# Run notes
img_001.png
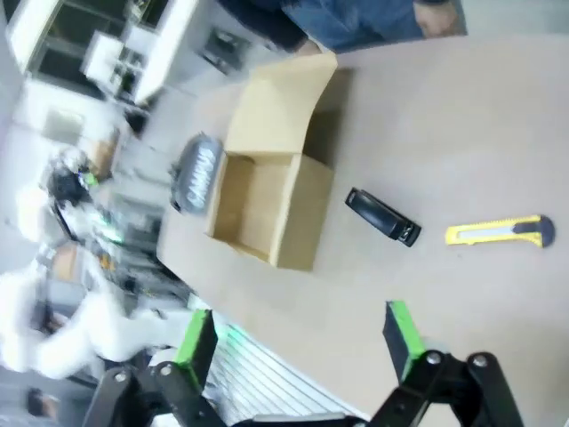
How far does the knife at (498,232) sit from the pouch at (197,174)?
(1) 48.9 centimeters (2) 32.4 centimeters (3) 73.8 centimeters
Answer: 3
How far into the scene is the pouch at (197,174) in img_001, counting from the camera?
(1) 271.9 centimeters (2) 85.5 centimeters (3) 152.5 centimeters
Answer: 2
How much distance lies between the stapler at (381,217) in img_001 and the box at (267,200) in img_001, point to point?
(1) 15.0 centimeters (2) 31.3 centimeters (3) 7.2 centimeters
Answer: 2
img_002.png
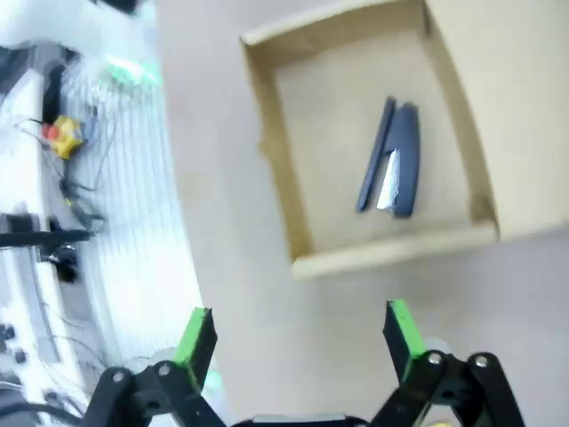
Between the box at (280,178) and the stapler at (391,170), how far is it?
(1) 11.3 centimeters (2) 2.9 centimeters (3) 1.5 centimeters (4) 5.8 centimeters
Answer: 1
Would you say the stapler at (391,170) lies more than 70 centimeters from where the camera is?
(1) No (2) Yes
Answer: 1
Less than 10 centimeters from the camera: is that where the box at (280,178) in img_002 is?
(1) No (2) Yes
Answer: 1
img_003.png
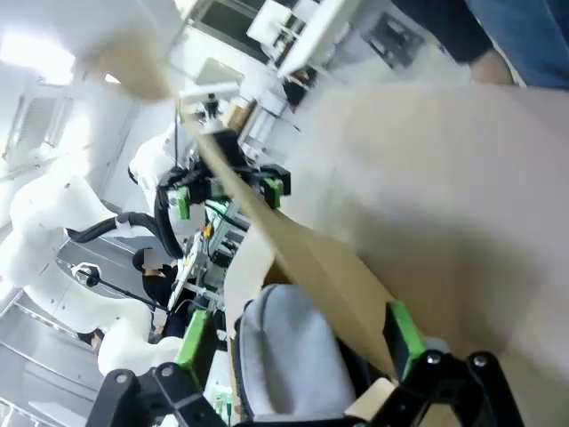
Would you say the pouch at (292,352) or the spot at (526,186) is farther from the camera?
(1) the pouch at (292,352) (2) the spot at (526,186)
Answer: 1
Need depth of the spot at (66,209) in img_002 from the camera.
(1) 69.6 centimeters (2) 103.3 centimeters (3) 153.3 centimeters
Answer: 1
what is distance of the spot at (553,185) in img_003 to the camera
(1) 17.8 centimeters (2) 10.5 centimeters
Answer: 1
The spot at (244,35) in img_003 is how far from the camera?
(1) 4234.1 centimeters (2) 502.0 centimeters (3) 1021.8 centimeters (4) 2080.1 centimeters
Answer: 2
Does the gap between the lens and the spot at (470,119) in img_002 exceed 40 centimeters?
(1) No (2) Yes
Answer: 1
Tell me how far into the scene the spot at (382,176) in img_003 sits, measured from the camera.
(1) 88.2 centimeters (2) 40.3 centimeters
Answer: 2
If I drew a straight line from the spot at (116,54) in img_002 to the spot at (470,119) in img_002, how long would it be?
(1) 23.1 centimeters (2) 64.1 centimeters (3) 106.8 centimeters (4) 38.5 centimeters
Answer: 2
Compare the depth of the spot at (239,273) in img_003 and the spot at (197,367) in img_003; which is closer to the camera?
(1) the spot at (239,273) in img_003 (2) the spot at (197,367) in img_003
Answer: 2
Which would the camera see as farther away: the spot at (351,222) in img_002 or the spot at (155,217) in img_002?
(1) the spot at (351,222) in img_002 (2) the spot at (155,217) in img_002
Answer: 2
